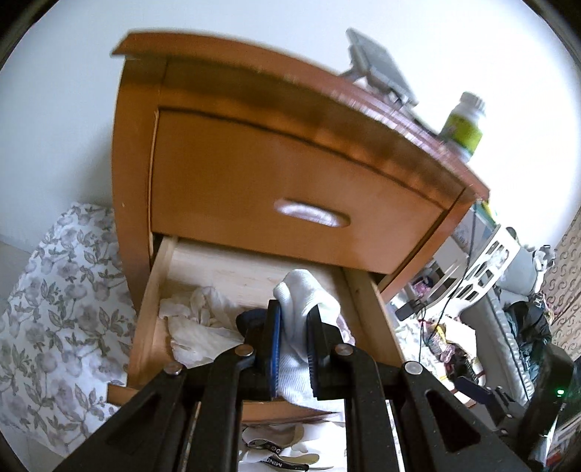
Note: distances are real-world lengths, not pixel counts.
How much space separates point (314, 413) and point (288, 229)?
0.20 m

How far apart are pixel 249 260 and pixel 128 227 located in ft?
0.75

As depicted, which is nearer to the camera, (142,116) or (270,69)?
(270,69)

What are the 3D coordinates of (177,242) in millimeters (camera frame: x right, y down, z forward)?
(-199, 10, 369)

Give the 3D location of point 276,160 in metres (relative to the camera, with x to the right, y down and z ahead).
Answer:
(-0.014, -0.074, 0.213)

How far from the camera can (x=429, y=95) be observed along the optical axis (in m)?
0.49

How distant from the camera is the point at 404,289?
840 millimetres

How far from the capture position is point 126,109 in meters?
0.14

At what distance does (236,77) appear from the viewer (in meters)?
0.15

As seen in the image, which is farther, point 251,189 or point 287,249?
point 287,249

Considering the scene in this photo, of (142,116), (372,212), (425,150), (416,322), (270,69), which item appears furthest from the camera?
(416,322)

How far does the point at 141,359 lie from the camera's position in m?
0.17

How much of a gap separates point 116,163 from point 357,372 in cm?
25.6

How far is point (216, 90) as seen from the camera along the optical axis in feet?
0.51

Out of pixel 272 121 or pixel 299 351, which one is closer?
pixel 299 351

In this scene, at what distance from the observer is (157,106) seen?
15.2cm

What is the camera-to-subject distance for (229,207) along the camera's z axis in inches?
9.51

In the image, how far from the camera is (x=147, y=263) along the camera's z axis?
262 mm

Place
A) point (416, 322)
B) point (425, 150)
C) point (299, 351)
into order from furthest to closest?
point (416, 322) > point (425, 150) > point (299, 351)

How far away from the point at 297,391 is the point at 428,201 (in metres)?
0.28

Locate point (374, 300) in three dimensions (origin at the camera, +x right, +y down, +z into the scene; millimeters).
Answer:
(148, 113, 371)

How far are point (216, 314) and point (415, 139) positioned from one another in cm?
31.4

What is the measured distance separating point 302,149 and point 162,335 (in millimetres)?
277
